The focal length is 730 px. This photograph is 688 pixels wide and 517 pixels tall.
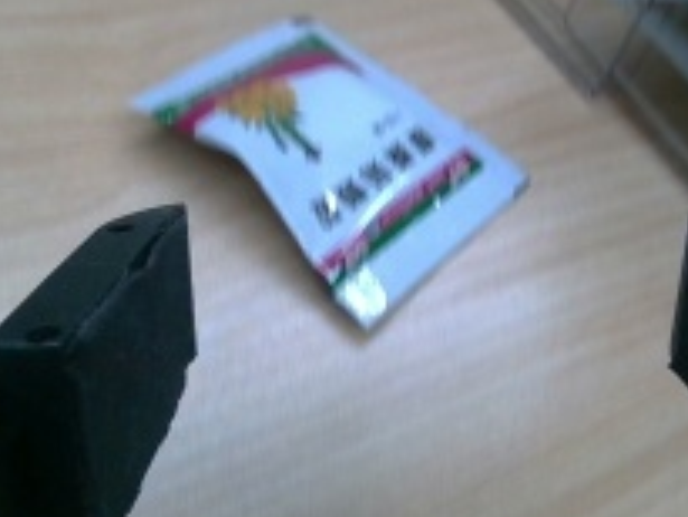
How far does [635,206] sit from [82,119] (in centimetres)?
14.8

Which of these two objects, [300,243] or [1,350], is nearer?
[1,350]

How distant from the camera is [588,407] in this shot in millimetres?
161

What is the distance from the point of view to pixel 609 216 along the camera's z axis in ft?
0.633

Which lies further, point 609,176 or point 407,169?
point 609,176

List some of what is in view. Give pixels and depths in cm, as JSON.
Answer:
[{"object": "sachet", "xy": [337, 169], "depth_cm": 17.3}]

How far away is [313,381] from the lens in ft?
0.506

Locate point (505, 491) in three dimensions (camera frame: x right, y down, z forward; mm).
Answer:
(32, 47, 148)

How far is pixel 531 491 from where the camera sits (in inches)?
5.86

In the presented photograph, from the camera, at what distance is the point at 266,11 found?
0.217 metres

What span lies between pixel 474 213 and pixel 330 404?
62mm

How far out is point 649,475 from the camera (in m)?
0.154

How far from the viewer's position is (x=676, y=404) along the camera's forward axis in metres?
0.165

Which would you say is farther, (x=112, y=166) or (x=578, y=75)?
(x=578, y=75)

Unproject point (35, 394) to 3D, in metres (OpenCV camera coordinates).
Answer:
(-0.028, 0.012, 0.068)

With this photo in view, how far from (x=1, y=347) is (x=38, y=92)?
5.43 inches

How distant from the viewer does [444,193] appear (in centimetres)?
18.0

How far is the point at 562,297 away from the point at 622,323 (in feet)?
0.051
